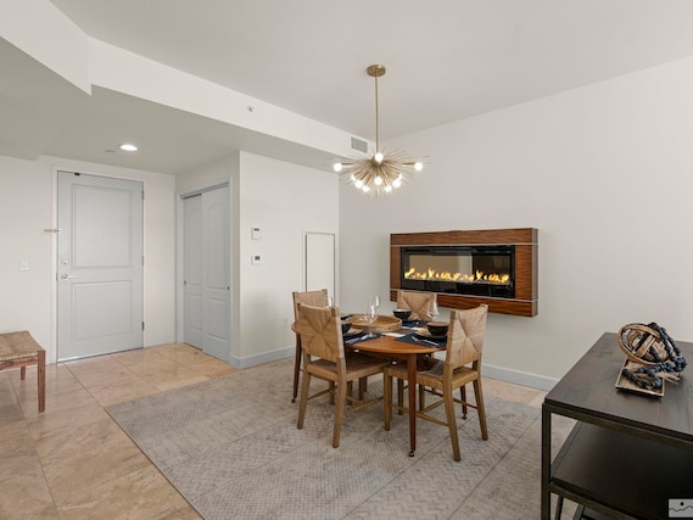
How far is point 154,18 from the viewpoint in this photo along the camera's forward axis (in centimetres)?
237

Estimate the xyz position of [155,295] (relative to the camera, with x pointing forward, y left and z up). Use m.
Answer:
(5.32, 2.70, -0.50)

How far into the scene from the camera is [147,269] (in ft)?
17.2

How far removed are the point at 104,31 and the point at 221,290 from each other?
9.25 feet

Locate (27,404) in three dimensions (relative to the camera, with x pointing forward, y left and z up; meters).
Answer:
(3.23, 2.72, -1.24)

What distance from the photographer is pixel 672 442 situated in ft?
3.88

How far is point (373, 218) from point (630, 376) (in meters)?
3.58

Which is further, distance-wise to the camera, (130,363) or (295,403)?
(130,363)

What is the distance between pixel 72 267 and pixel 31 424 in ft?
7.61

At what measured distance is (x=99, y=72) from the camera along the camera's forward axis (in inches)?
102

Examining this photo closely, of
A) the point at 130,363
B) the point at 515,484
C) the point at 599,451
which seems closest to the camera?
the point at 599,451

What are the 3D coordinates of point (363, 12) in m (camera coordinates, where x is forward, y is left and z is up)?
(2.31, -0.11, 1.53)

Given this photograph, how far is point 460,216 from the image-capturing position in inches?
158

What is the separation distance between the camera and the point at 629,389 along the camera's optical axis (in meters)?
1.49

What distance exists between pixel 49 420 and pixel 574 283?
14.7 ft

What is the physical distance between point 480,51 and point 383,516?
305 cm

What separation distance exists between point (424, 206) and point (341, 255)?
1.49 meters

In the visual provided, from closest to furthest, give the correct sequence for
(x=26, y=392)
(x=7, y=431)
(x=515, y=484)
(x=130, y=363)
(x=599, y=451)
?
(x=599, y=451), (x=515, y=484), (x=7, y=431), (x=26, y=392), (x=130, y=363)

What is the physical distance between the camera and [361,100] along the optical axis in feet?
11.7

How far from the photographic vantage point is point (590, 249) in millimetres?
3209

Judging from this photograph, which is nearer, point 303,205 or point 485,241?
point 485,241

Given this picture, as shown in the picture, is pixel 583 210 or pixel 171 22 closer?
pixel 171 22

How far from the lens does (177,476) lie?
2.19m
